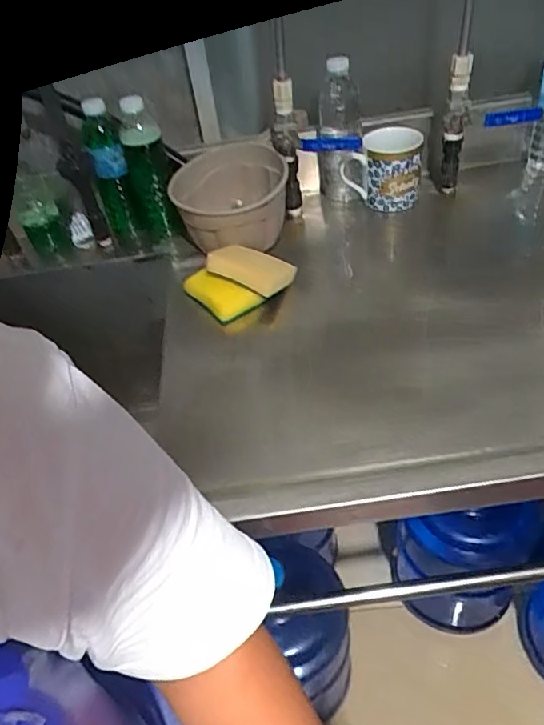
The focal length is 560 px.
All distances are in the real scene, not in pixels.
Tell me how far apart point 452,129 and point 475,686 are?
1.112 metres

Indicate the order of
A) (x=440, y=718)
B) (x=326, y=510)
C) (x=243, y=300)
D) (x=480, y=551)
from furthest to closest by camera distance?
(x=440, y=718) > (x=480, y=551) > (x=243, y=300) > (x=326, y=510)

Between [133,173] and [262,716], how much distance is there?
771 mm

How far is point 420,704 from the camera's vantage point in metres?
1.189

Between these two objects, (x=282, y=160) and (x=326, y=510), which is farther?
(x=282, y=160)

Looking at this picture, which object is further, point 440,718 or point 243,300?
point 440,718

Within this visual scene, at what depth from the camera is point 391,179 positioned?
2.903 feet

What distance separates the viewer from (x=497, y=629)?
4.032 feet

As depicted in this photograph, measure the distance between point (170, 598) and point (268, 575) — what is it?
76 millimetres

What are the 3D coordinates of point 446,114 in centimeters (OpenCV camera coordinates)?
(26.2, -37.2, 84.7)

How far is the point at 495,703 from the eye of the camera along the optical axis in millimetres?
1174

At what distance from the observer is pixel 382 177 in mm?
877

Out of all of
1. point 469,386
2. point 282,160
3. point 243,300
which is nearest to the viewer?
point 469,386

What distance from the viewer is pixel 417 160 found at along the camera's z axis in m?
0.842

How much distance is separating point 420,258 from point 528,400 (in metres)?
0.444

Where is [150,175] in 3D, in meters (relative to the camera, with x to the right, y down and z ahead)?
(-0.190, -0.291, 0.877)

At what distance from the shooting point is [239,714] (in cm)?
36.7

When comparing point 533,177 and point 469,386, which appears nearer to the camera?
point 469,386

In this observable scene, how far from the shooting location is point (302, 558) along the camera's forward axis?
3.406ft

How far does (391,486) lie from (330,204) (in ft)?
1.920

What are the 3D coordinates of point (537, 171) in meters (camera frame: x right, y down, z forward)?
(0.453, -0.326, 0.963)

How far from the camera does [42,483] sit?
21.7cm

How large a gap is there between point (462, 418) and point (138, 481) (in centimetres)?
43.0
